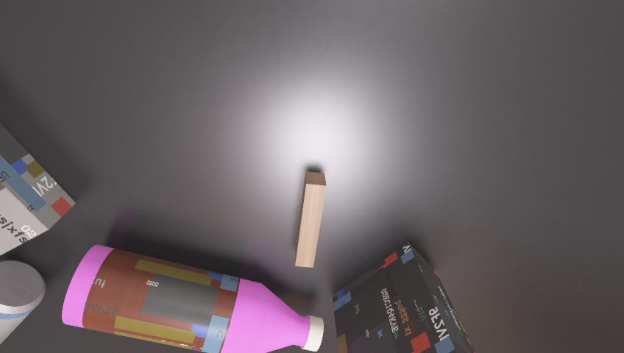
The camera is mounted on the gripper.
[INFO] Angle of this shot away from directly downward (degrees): 26
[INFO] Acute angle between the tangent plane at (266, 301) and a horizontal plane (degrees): 82
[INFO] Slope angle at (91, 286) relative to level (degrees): 45
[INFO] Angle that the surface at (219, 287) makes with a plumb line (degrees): 6
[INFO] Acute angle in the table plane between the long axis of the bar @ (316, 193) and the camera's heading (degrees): 11
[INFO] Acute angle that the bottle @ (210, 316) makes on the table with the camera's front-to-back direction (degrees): 67
